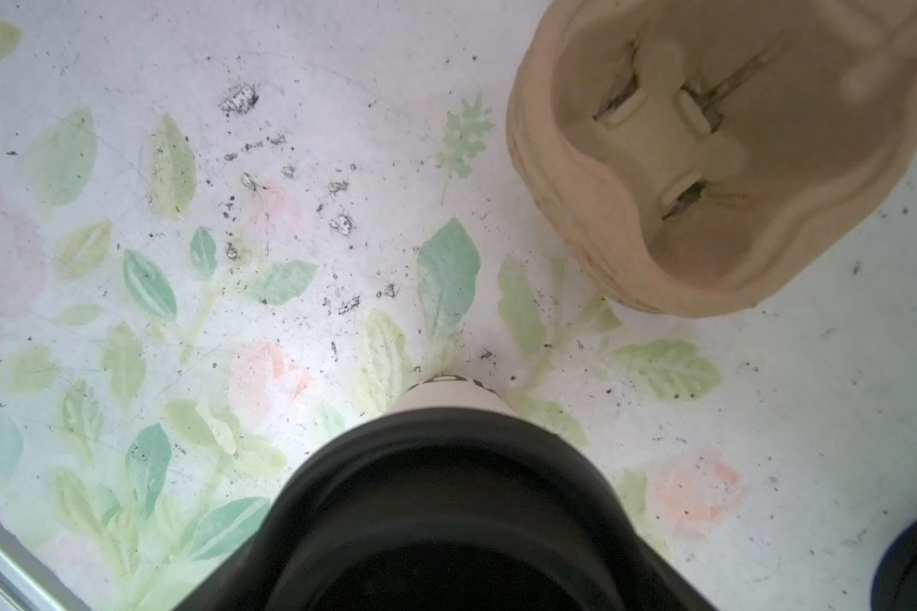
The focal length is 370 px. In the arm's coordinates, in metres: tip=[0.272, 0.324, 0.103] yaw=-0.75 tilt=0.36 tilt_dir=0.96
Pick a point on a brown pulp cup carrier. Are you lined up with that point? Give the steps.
Brown pulp cup carrier: at (717, 124)
Going straight down, the gripper lands at: (449, 424)
Error right in the image ~ 0.106 m
Error up in the image ~ 0.123 m
Image right, in the arm's axes = (cos(yaw), sin(yaw)) = (cos(-0.75), sin(-0.75)) = (0.732, -0.682)
Image up, in the arm's axes = (-sin(yaw), cos(yaw)) = (0.682, 0.732)
Move = error right * image right + error up * image up = 0.106 * (0.732, -0.682) + 0.123 * (0.682, 0.732) = (0.161, 0.018) m
Target = tip + move = (0.272, 0.324) + (0.161, 0.018) = (0.433, 0.342) m
Distance to move = sqrt(0.161**2 + 0.018**2) = 0.162 m
Lined up (within 0.02 m)? 0.162 >= 0.02, so no
